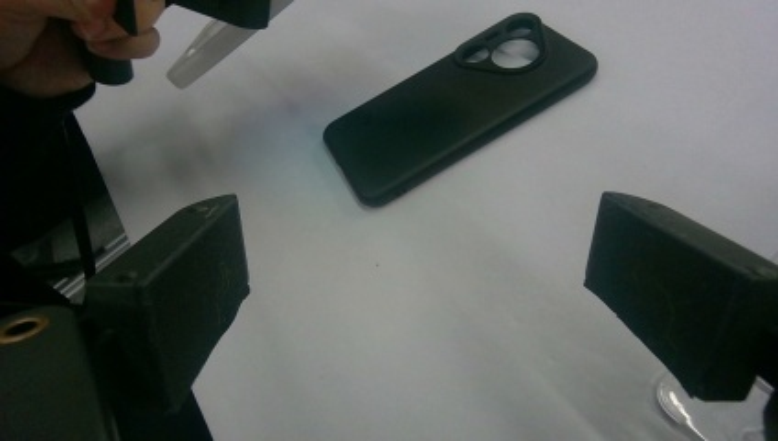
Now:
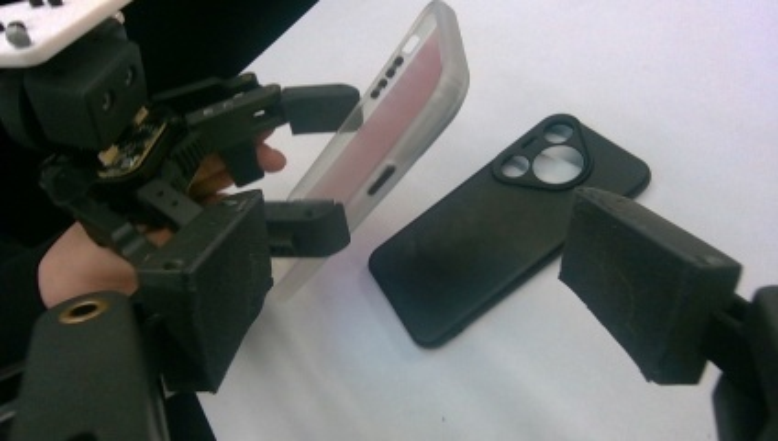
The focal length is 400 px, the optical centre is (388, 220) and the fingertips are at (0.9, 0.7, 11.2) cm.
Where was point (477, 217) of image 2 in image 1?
[435, 94]
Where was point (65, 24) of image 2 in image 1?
out of view
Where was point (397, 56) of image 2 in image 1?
out of view
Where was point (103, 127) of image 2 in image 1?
out of view
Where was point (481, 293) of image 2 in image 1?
[429, 154]
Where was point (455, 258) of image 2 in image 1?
[408, 126]
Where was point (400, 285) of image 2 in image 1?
[351, 147]
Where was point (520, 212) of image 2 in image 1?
[476, 90]
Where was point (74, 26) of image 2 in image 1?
out of view
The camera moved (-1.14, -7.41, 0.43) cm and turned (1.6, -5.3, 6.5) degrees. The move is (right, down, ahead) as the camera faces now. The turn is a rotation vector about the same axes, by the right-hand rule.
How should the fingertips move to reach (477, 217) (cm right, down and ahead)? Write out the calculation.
In image 1: (435, 94)
Lens distortion: small
Without the rotation = (435, 94) rotated by (-1.6, 5.3, -6.5) degrees = (458, 98)
Shift in y = 98 - 217 = -119 px
Pixels from centre = 98 - 220 = -122 px
Depth = (focal length * move down - pixels from centre * move ahead) / shift = (400 * (-7.41) - (-122) * 0.43) / (-119) = (-2964 - (-52.46)) / (-119) = -2911.54 / (-119) = 24.5 cm
Right of the camera = (x - centre x) * depth / focal length = (477 - 388) * 24.5 / 400 = 5.5 cm
Down from the camera = (y - centre y) * depth / focal length = (217 - 220) * 24.5 / 400 = -0.2 cm
From the fingertips = (right, down, depth) - fingertips = (5.5, -0.2, 24.5) - (0.9, 0.7, 11.2) = (4.6, -0.9, 13.3) cm
Would closing now pinch that exact spot? no
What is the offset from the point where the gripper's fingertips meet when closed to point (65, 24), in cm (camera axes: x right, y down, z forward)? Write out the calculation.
In image 1: out of view, so can't triangulate
Depth ≈ 14.6 cm
Right of the camera = (x - centre x) * depth / focal length = (65 - 388) * 14.6 / 400 = -11.8 cm
Down from the camera = (y - centre y) * depth / focal length = (24 - 220) * 14.6 / 400 = -7.2 cm
From the fingertips = (right, down, depth) - fingertips = (-11.8, -7.2, 14.6) - (0.9, 0.7, 11.2) = (-12.7, -7.9, 3.4) cm
Would closing now pinch that exact spot? no
